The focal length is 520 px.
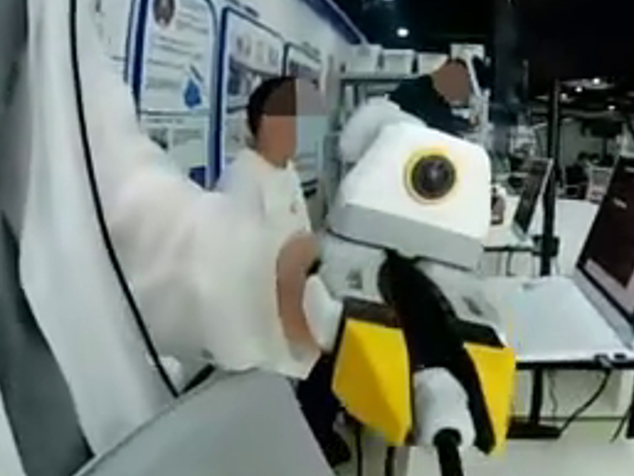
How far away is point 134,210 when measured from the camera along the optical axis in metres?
0.367

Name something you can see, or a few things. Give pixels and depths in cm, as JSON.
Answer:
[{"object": "gland", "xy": [442, 410], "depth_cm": 15.2}]

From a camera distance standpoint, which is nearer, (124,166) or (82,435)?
(82,435)

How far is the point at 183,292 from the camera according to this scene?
1.188 ft

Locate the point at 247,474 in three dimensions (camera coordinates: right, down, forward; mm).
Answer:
(-58, 160, 339)

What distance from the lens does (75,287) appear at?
11.80 inches

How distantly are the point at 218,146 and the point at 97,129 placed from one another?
7.205 ft

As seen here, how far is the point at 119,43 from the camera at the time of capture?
5.579ft

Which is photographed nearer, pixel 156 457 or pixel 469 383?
pixel 469 383

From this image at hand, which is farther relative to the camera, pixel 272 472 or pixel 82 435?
pixel 272 472

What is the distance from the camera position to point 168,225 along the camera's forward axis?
0.373m

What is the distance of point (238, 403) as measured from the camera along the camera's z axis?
35.9 centimetres

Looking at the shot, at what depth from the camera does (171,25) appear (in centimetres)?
197.8

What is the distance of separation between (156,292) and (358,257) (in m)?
0.185

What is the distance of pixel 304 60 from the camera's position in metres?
3.385

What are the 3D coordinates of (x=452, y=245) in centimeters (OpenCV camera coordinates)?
(6.8, 0.3, 25.6)

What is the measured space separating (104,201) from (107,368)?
0.384 feet

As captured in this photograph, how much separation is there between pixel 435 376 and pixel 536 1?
80.7 cm
